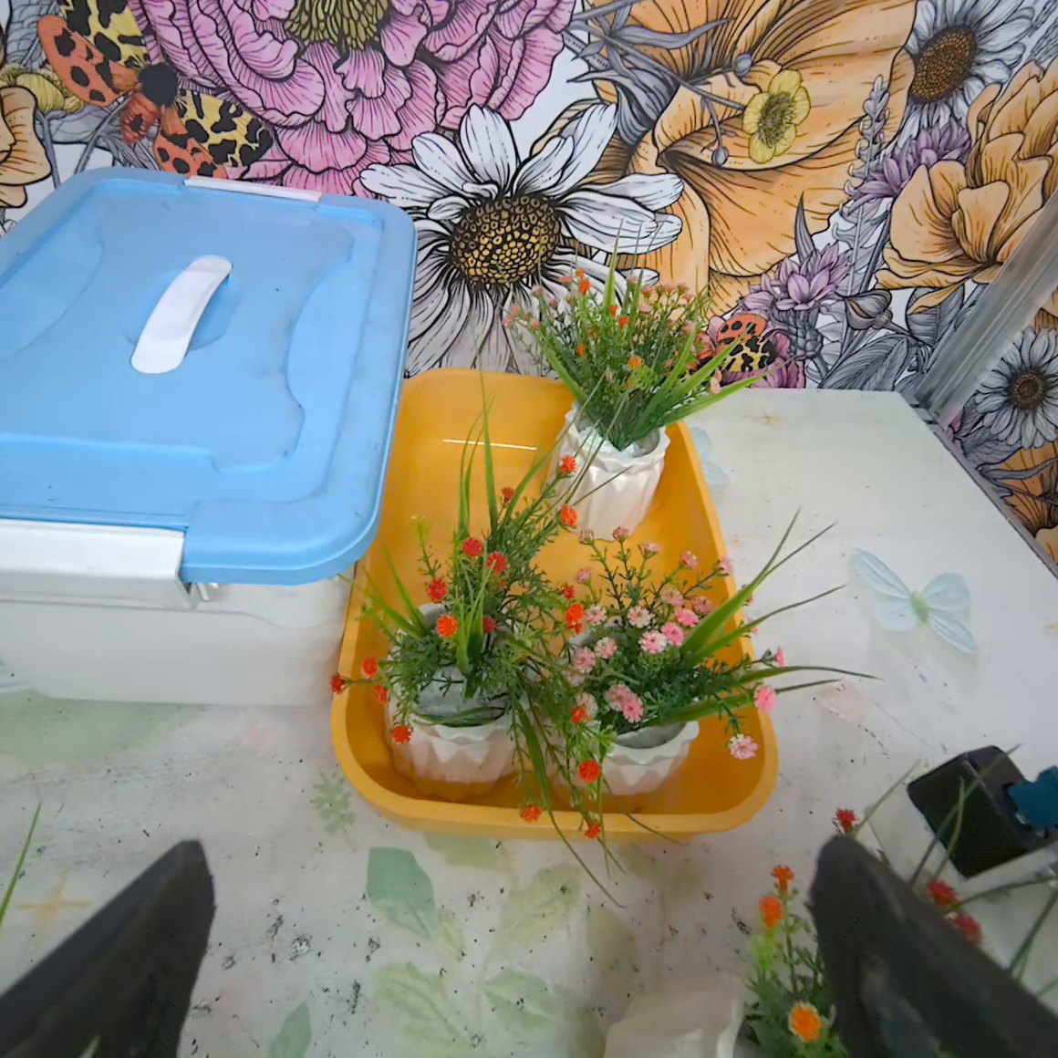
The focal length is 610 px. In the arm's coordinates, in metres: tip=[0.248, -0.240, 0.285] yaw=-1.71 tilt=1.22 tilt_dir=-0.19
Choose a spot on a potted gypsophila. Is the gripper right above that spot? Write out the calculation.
Potted gypsophila: pixel (622, 336)
Spot straight below the gripper: (449, 1052)
Error right in the image: about 0.092 m
Error up in the image: about 0.378 m
Image right, in the arm's axes = (cos(yaw), sin(yaw)) = (cos(-1.71), sin(-1.71)) = (-0.139, -0.990)
Image up, in the arm's axes = (-sin(yaw), cos(yaw)) = (0.990, -0.139)
Move = error right * image right + error up * image up = 0.092 * (-0.139, -0.990) + 0.378 * (0.990, -0.139) = (0.361, -0.144) m
Goal = tip + move = (0.248, -0.240) + (0.361, -0.144) = (0.609, -0.384) m
Distance to move = sqrt(0.361^2 + (-0.144)^2) = 0.389 m
Lined up (within 0.02 m)? 0.389 >= 0.02, so no
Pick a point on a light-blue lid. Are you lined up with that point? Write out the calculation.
Light-blue lid: pixel (2, 416)
Spot straight below the gripper: (449, 1052)
Error right in the image: about -0.223 m
Error up in the image: about 0.196 m
Image right, in the arm's axes = (cos(yaw), sin(yaw)) = (cos(-1.71), sin(-1.71)) = (-0.139, -0.990)
Image up, in the arm's axes = (-sin(yaw), cos(yaw)) = (0.990, -0.139)
Move = error right * image right + error up * image up = -0.223 * (-0.139, -0.990) + 0.196 * (0.990, -0.139) = (0.225, 0.194) m
Goal = tip + move = (0.248, -0.240) + (0.225, 0.194) = (0.473, -0.046) m
Distance to move = sqrt(0.225^2 + 0.194^2) = 0.297 m
Lined up (within 0.02 m)? 0.297 >= 0.02, so no
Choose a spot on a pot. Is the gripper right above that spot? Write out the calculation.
Pot: pixel (622, 472)
Spot straight below the gripper: (449, 1052)
Error right in the image: about 0.106 m
Error up in the image: about 0.326 m
Image right, in the arm's axes = (cos(yaw), sin(yaw)) = (cos(-1.71), sin(-1.71)) = (-0.139, -0.990)
Image up, in the arm's axes = (-sin(yaw), cos(yaw)) = (0.990, -0.139)
Move = error right * image right + error up * image up = 0.106 * (-0.139, -0.990) + 0.326 * (0.990, -0.139) = (0.308, -0.150) m
Goal = tip + move = (0.248, -0.240) + (0.308, -0.150) = (0.556, -0.390) m
Distance to move = sqrt(0.308^2 + (-0.150)^2) = 0.343 m
Lined up (within 0.02 m)? 0.343 >= 0.02, so no
